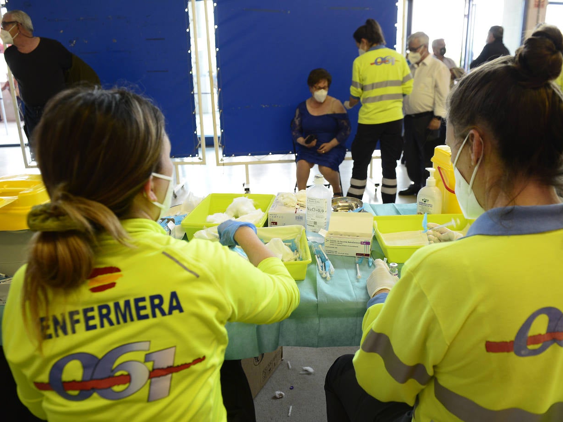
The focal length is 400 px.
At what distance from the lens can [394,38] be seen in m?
3.83

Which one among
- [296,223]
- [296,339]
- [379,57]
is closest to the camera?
[296,339]

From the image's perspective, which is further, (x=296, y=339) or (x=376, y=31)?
(x=376, y=31)

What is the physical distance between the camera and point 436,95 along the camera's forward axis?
362 centimetres

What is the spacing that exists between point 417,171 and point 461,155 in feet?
10.7

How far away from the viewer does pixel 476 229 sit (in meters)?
0.71

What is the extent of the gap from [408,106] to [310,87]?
0.96 metres

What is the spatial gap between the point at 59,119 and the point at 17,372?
1.54 ft

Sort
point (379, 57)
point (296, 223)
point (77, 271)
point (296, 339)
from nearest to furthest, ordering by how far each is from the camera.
point (77, 271), point (296, 339), point (296, 223), point (379, 57)

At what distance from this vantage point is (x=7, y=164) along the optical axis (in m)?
6.06

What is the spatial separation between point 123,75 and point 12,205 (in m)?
3.18

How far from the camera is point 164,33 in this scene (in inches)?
149

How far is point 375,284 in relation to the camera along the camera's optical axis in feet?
3.60

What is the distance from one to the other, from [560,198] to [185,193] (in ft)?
12.5

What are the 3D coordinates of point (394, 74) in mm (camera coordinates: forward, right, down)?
(3286, 929, -1125)

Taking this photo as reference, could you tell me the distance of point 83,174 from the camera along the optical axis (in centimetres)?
68

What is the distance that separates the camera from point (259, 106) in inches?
156

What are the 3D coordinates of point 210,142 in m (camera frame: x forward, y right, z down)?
(7.28, -1.28, -1.23)

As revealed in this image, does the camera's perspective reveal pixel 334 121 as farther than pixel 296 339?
Yes

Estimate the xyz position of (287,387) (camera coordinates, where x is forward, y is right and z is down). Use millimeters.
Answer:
(1777, 27, 781)

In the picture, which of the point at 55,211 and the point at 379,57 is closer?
the point at 55,211

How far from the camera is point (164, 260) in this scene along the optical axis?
2.30 feet

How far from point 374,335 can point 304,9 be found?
11.9ft
